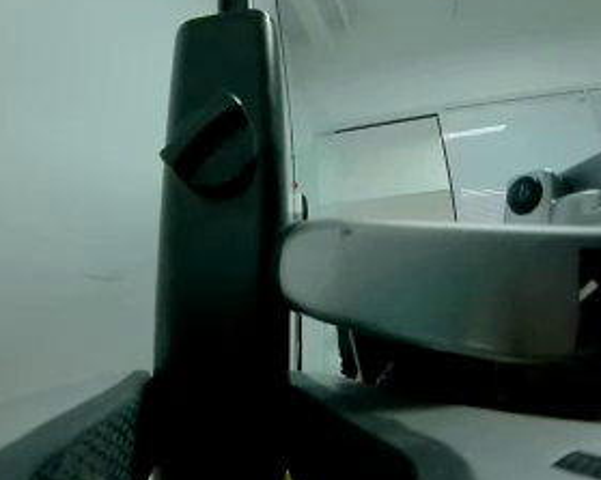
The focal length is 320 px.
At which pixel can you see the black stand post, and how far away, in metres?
(218,375), 0.090 metres

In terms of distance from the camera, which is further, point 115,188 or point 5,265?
point 115,188

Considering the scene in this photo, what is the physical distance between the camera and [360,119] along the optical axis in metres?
2.572

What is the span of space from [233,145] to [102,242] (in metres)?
0.786

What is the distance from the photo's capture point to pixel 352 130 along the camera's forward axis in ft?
8.557

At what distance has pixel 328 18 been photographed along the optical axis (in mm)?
2467

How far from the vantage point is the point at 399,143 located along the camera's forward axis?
8.205 ft

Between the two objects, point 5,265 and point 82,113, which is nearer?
point 5,265

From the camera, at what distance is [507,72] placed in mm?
2252

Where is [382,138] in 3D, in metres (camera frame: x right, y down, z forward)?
(0.665, -0.789, 2.544)

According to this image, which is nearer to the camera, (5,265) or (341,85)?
(5,265)

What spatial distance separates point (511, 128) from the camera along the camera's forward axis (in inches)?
88.89

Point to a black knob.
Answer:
[218,143]

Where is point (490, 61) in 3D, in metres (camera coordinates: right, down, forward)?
(1.556, -1.352, 2.291)

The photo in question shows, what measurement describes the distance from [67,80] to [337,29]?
263.7cm

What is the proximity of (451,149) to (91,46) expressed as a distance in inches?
94.81

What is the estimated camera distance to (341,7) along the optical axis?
2322 millimetres

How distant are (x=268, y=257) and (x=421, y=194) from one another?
255.5cm

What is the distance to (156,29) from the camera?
37.59 inches
